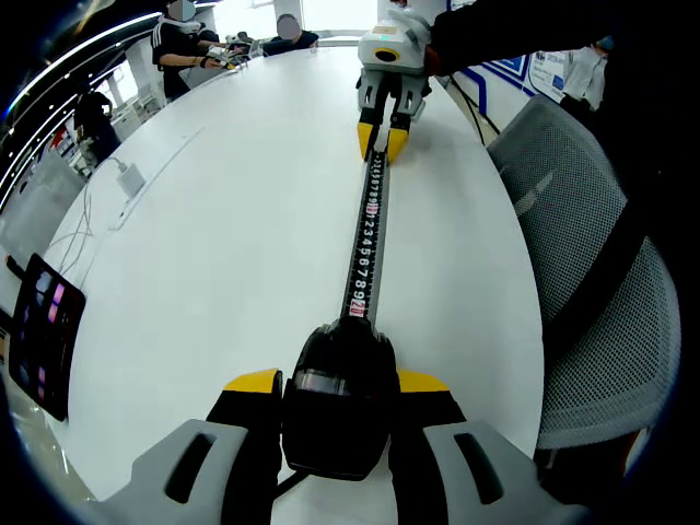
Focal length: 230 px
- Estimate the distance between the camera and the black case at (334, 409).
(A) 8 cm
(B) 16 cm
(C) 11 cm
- A
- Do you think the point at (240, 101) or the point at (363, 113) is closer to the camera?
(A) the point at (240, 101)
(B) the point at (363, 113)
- B
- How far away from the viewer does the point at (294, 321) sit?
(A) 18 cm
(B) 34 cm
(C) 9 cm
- A
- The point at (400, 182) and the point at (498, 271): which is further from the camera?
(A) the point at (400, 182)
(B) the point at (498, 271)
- A
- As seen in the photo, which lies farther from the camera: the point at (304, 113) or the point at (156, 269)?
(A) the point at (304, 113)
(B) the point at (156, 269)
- A
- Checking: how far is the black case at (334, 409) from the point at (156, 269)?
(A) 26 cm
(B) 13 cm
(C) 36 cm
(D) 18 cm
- A
